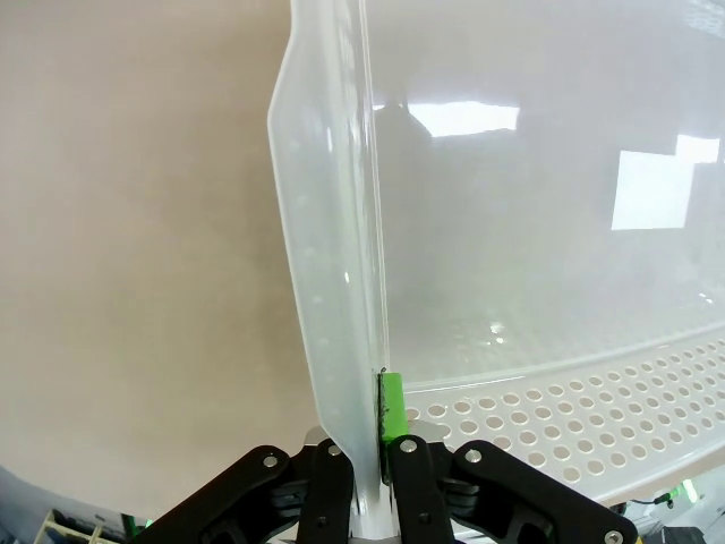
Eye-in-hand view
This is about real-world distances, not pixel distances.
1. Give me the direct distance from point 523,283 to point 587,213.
4.3 centimetres.
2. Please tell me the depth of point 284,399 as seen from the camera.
20.9 centimetres.
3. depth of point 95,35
12.3 centimetres.
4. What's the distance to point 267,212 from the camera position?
16.2 centimetres.
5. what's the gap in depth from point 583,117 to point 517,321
3.3 centimetres.
